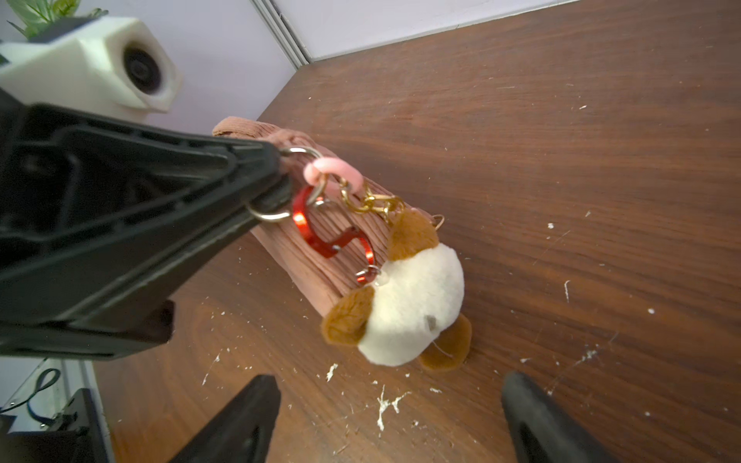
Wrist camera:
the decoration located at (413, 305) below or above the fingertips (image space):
Above
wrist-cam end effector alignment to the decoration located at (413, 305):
Right by 15 millimeters, up by 0 millimeters
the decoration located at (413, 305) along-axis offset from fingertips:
38 millimeters
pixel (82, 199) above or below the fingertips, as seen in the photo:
Above
